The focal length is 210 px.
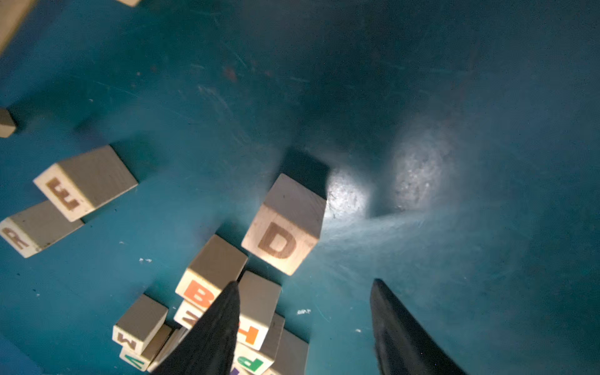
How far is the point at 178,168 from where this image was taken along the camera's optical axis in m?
0.134

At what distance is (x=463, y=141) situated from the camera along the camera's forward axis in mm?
92

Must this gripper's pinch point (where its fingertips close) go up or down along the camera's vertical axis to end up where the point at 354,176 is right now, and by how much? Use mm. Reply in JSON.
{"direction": "up", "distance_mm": 53}

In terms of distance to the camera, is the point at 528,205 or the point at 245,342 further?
the point at 245,342

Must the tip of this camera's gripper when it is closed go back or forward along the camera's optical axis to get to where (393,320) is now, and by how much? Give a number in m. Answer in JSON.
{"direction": "back", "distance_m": 0.017}

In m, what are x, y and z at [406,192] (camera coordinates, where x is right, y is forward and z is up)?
(0.055, 0.107, -0.005)

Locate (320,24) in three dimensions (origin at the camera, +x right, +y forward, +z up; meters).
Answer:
(0.009, 0.087, 0.060)

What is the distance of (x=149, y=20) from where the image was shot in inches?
3.97

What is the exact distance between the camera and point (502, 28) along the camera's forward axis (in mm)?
75

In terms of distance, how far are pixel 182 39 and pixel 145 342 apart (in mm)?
234

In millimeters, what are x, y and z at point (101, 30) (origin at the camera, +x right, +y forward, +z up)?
(-102, 108, 72)

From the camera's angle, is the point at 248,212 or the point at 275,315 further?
the point at 275,315

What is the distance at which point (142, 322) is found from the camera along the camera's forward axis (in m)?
0.194

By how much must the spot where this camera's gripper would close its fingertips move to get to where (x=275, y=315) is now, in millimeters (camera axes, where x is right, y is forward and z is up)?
(-24, 76, -51)

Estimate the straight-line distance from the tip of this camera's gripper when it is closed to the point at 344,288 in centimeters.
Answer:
5.9

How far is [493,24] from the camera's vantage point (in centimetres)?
7.5

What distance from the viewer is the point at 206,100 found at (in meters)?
0.111

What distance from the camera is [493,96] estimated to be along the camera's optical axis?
84 mm

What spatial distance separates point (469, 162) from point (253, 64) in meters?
0.108

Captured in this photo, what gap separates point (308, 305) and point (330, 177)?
101mm

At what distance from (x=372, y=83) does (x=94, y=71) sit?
15.2 cm

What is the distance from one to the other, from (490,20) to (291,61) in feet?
0.245

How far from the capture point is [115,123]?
131 mm

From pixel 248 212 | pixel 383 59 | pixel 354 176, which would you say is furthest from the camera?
pixel 248 212

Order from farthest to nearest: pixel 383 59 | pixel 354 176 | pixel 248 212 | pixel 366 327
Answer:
pixel 366 327
pixel 248 212
pixel 354 176
pixel 383 59

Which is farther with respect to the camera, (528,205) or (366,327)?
(366,327)

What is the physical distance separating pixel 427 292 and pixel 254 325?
0.362 feet
